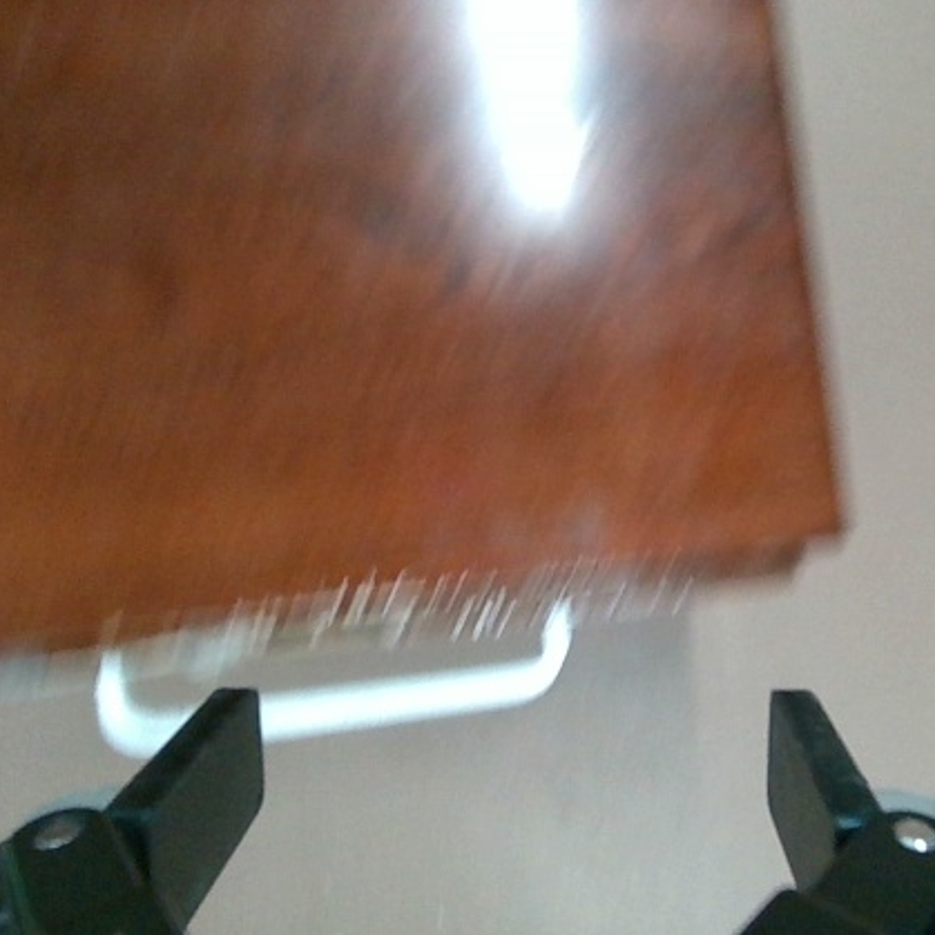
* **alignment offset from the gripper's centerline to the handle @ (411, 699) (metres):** left: 0.074, then down: 0.119
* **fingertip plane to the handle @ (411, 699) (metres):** 0.288
